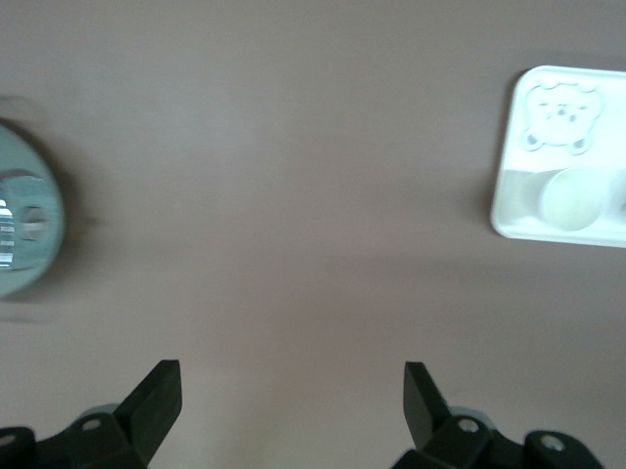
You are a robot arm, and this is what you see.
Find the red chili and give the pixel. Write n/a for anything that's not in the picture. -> n/a
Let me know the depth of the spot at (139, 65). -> The camera sees the spot at (139, 65) at a depth of 0.487 m.
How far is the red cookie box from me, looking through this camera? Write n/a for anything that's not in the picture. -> n/a
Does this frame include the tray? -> Yes.
